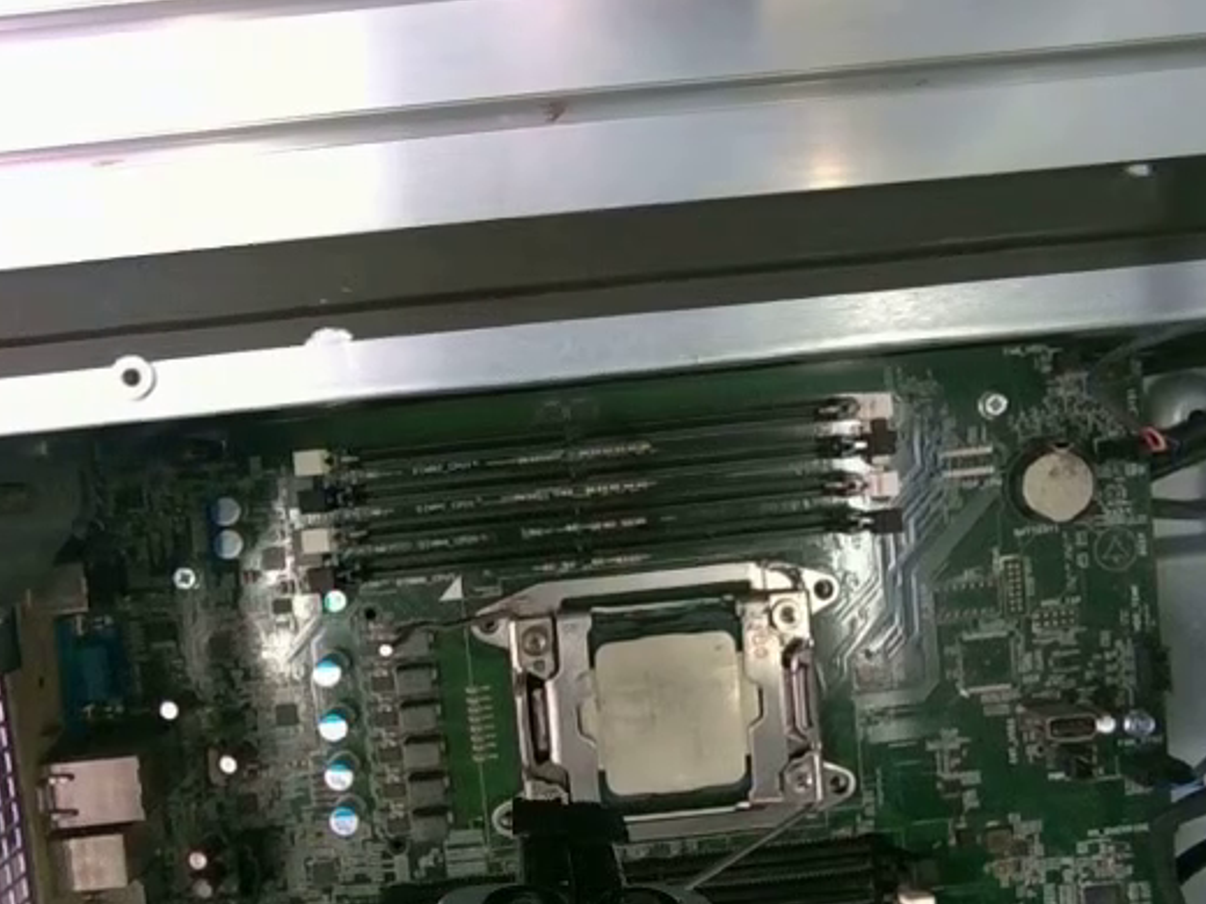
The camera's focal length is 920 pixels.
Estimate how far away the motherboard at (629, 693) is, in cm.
25.6
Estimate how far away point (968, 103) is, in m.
0.280
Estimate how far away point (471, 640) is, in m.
0.259
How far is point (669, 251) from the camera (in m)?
0.105
